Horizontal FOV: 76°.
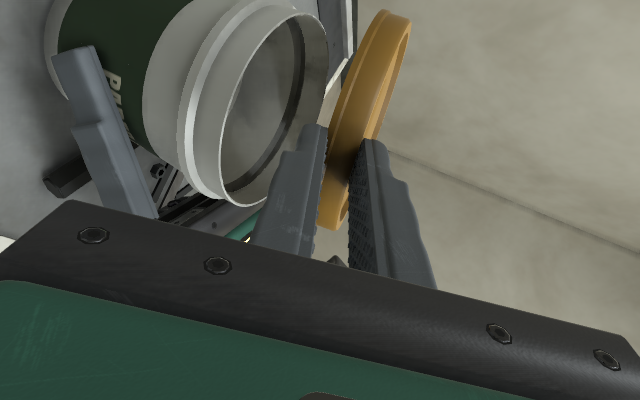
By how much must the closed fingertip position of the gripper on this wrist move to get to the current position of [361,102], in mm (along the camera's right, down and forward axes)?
(9, -21, -12)

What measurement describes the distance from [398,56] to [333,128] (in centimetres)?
10.0

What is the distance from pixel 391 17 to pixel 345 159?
0.074m

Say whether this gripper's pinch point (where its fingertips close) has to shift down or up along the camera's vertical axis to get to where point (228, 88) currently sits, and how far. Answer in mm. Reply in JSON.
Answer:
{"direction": "up", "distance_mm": 31}

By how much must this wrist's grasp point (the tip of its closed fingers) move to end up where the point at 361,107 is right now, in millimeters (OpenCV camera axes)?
(9, -19, -12)

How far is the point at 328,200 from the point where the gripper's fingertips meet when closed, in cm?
2.2

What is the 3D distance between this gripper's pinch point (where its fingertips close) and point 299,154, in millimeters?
44

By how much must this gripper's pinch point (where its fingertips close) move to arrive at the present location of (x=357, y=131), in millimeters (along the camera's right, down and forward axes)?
(7, -9, -11)

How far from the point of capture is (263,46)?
0.279 metres

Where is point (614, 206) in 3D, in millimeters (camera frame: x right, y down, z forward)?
(1758, 39, 2449)

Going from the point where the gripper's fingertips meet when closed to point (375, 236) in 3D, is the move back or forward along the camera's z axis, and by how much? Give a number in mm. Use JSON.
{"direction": "back", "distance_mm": 73}

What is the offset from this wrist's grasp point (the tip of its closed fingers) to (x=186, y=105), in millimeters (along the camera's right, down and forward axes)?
(-70, -24, 5)

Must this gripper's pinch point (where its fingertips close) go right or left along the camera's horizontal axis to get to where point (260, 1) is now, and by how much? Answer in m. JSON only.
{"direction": "left", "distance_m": 0.038}

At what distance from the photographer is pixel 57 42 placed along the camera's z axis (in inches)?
9.01

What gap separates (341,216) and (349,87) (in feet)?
0.307

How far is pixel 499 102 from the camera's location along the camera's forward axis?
2.223 metres

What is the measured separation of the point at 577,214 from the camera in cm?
268.3

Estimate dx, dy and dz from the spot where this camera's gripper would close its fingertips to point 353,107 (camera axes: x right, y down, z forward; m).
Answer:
(0.006, -0.019, -0.012)

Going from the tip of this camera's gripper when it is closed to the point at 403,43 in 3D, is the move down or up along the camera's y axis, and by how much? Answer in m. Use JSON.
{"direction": "up", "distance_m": 0.069}

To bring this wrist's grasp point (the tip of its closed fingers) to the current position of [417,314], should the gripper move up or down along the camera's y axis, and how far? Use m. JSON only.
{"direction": "down", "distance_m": 0.039}
